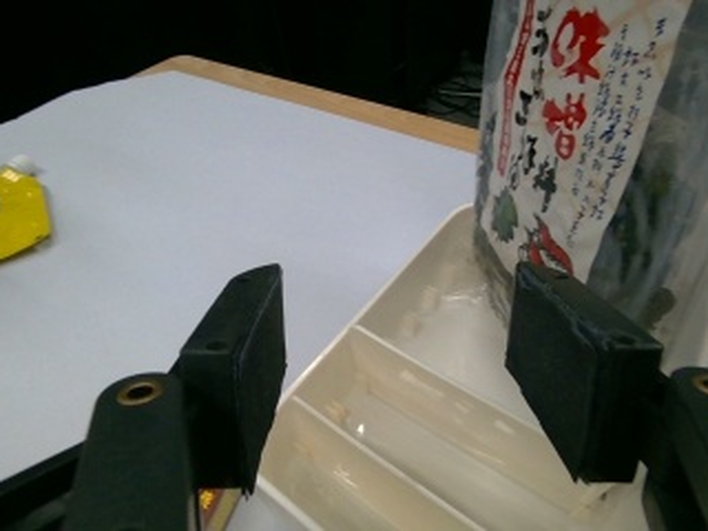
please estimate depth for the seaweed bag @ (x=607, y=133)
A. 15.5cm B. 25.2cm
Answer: A
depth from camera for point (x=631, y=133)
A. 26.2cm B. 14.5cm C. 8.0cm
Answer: B
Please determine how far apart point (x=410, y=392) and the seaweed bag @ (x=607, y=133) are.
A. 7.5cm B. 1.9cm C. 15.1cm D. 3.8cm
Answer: C
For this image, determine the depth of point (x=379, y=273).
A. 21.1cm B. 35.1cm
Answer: B
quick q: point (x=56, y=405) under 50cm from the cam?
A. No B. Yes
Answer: B
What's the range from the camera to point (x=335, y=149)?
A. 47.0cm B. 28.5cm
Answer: A
